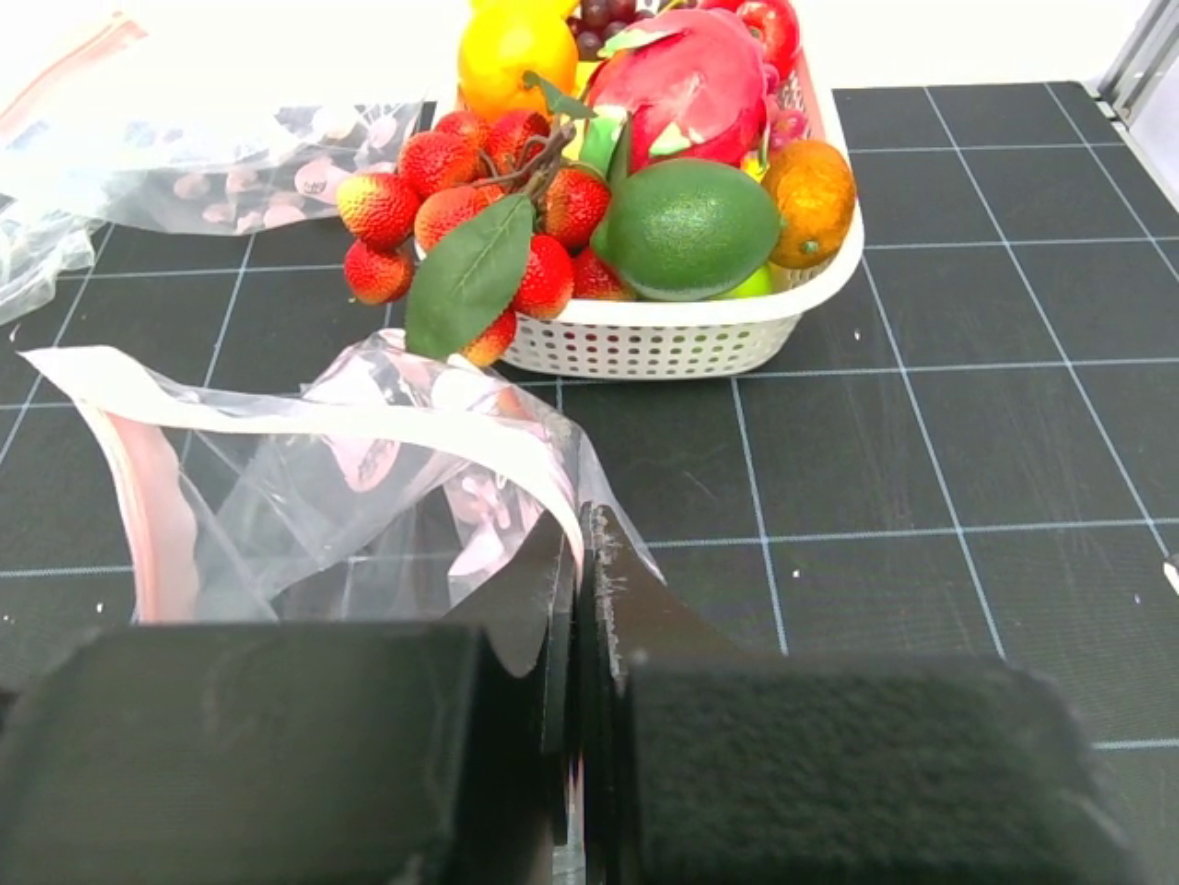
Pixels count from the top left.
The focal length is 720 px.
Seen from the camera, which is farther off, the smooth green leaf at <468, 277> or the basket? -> Of the smooth green leaf at <468, 277> and the basket, the one with the larger depth is the basket.
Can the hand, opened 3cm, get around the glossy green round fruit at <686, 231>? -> No
